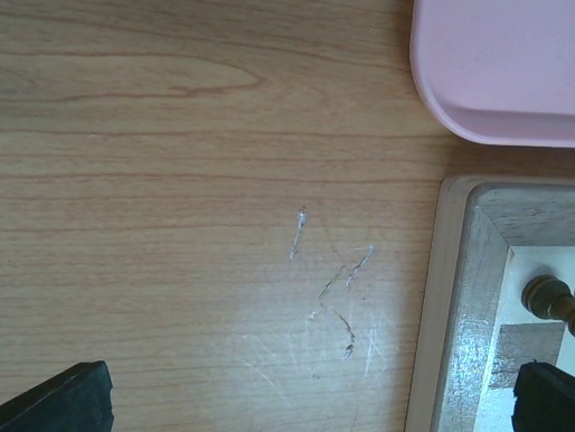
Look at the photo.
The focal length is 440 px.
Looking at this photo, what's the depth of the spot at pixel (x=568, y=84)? 16.9 cm
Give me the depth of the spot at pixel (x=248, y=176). 16.4 cm
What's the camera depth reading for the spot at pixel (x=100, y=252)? 16.4 cm
